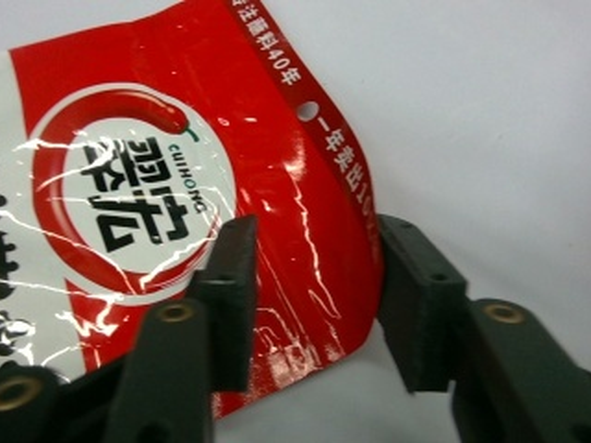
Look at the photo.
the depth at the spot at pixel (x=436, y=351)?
About 2.9 inches.
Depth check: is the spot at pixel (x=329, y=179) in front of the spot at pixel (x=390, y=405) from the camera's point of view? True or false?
False.
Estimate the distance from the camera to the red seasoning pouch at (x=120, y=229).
About 4.7 inches.
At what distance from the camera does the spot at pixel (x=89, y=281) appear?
About 4.4 inches.
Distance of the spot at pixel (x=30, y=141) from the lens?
About 5.2 inches.
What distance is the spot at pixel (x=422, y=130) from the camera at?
About 5.9 inches.
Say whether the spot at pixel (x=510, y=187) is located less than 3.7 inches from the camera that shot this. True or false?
False.
